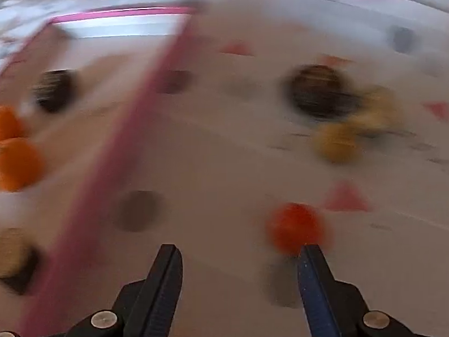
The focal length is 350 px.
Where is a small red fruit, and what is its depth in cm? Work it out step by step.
Location: (295, 227)
Opposite edges: (269, 240), (321, 216)
Size in pixels = √((321 − 269)² + (240 − 216)²) = 57 px
Real size ≈ 3.2 cm
Distance from the camera = focal length × real size ÷ size in pixels = 350 × 3.2 ÷ 57 = 19.6 cm
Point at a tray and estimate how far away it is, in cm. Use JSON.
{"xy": [111, 162], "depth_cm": 22.0}
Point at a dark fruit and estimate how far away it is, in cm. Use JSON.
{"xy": [318, 91], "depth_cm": 24.6}
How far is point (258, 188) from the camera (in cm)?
22.5
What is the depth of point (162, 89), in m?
0.280
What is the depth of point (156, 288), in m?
0.094
